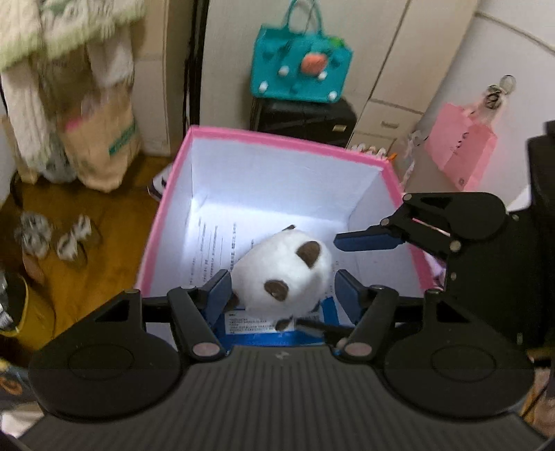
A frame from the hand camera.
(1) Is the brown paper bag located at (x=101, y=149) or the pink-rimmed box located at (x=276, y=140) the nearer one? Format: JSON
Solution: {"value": "pink-rimmed box"}
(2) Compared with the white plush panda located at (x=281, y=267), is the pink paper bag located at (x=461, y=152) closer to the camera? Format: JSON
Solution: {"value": false}
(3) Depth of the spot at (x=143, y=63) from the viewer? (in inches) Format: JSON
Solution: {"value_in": 32.1}
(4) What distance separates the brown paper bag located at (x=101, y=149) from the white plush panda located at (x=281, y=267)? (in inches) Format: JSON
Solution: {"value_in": 34.5}
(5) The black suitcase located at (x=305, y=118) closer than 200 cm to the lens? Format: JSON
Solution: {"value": true}
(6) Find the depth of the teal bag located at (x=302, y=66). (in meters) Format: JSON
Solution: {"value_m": 0.662}
